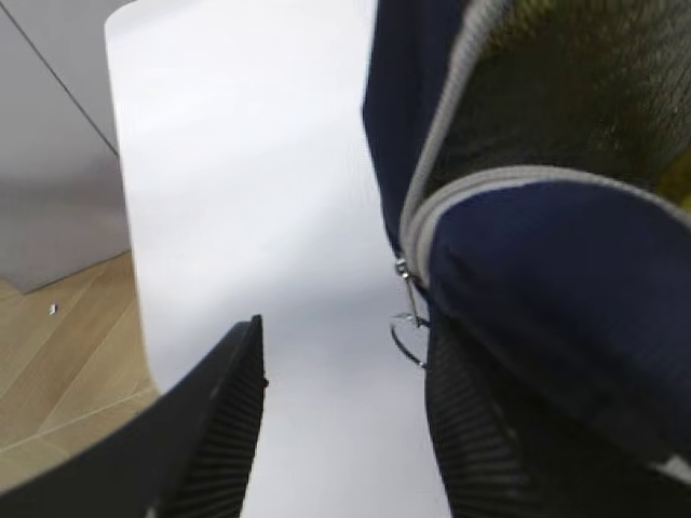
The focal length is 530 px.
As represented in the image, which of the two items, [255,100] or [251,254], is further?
[255,100]

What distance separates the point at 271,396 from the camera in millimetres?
263

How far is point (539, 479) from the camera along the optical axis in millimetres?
62

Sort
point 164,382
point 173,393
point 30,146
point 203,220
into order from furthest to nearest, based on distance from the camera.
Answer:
point 30,146
point 203,220
point 164,382
point 173,393

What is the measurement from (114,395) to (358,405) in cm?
105.3

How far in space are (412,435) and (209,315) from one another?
0.428ft

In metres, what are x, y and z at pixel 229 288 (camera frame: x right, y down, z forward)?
(-0.069, 0.029, 0.307)

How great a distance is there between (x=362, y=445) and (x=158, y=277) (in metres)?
0.163

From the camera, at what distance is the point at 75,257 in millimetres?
1333

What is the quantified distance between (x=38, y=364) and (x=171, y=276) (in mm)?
1118

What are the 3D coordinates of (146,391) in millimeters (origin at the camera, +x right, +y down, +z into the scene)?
(-428, 323, 1133)

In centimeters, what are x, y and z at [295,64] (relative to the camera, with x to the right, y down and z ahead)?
(-4.2, -13.8, 42.0)

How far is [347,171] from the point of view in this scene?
34.0 cm

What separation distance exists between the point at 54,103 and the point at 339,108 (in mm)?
881

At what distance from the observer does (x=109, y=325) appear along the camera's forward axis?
1.252 metres

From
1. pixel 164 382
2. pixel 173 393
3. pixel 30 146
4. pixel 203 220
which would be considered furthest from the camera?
pixel 30 146

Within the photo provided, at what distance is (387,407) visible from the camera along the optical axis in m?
0.248

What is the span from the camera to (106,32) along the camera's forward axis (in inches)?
19.72

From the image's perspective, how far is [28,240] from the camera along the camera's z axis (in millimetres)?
1245

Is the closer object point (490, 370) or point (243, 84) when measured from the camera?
point (490, 370)

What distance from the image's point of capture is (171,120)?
1.355ft

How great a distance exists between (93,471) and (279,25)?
0.445 metres
